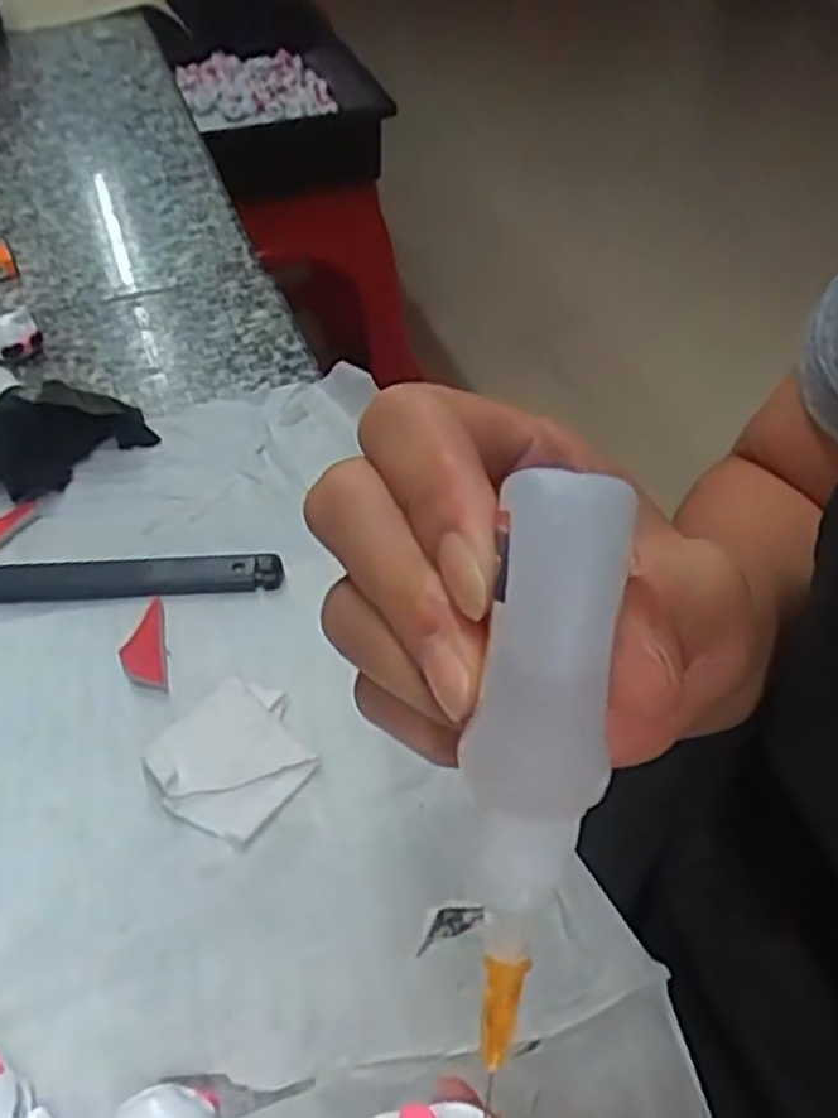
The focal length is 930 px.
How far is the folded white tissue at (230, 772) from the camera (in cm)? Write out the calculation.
Edges: (281, 692), (165, 808)
Physical size ≈ 5.3 cm
Size in pixels = √((281 - 165)² + (808 - 692)²) = 164 px
Distance = focal length · physical size / size in pixels = 930 · 5.3 / 164 = 30.1 cm
